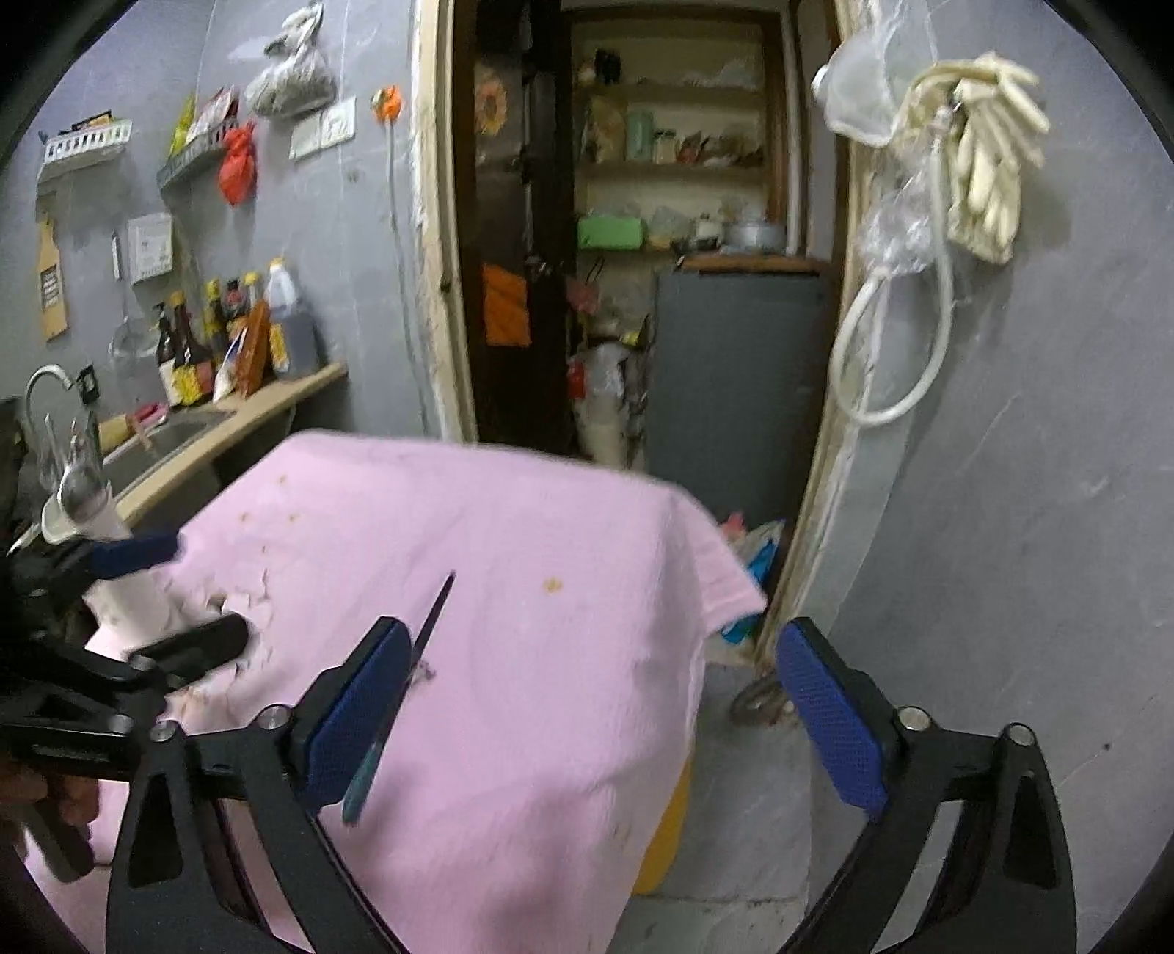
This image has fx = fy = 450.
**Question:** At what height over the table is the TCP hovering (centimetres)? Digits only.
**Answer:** 11.5

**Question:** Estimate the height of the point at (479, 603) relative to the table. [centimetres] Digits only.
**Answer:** 0.0

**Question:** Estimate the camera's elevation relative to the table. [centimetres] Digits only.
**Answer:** 21.8

